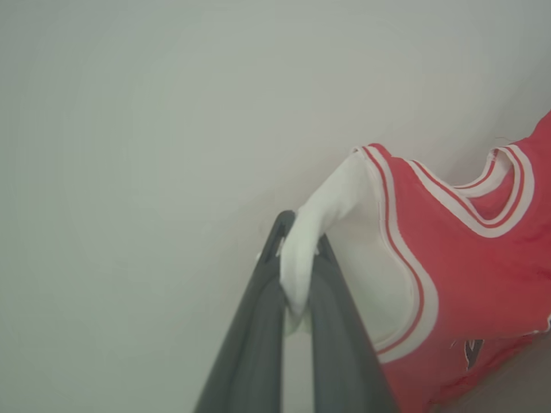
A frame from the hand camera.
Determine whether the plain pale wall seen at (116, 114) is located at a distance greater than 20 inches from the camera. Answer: no
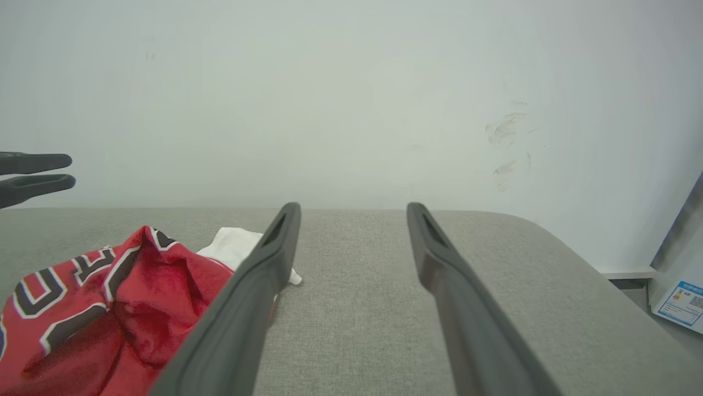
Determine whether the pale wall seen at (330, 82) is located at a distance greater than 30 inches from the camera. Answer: no
